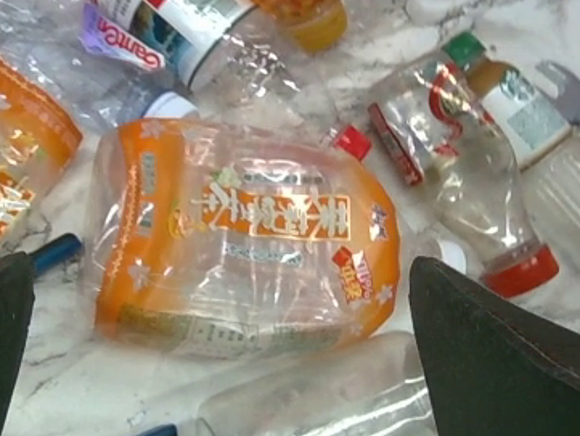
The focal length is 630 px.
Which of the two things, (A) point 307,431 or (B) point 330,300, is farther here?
(A) point 307,431

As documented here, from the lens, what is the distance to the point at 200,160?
29.5 cm

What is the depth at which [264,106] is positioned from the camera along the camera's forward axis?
397mm

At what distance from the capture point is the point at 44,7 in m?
0.35

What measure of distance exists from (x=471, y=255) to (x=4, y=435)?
0.917ft

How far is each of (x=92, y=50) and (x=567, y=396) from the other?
0.32 m

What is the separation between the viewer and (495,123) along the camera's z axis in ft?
1.21

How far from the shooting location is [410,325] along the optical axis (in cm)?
37.2

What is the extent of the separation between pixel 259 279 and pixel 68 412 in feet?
0.38

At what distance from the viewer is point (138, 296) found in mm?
262

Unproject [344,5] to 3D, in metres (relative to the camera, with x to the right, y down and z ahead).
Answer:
(0.034, -0.134, 0.396)

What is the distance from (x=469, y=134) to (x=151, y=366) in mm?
219

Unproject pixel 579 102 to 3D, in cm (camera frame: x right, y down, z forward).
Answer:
(21.0, -8.5, 46.7)

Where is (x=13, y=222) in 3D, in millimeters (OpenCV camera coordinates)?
(-137, 2, 303)

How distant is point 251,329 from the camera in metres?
0.28

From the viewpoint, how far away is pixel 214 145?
11.91 inches

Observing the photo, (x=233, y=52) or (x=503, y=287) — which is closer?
(x=233, y=52)

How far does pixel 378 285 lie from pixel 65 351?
0.16m

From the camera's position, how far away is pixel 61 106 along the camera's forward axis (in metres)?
0.32

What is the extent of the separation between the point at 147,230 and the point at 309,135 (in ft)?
0.51

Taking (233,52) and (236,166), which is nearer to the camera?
(236,166)

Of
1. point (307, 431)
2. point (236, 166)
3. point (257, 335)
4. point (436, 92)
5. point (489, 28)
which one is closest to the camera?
point (257, 335)

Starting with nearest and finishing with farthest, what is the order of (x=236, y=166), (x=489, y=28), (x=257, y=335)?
(x=257, y=335) → (x=236, y=166) → (x=489, y=28)
